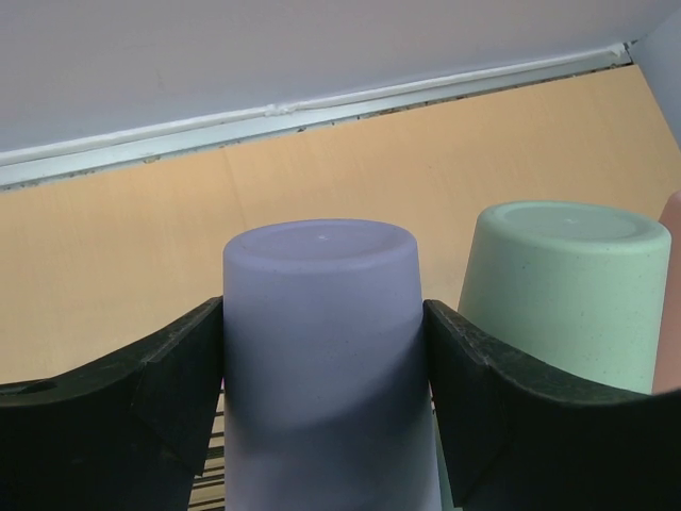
Which is closer to the camera if you compare the point at (14, 347) and the lavender cup at (318, 287)? Tell me briefly.
Should be the lavender cup at (318, 287).
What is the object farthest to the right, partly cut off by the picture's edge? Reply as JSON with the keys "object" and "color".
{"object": "cup", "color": "pink"}
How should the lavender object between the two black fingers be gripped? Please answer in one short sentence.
Squeeze it gently and evenly from both sides so the tapered walls don't slip or bend.
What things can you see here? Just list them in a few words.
Upside-down cups, black gripper fingers, wooden panel, pale wall
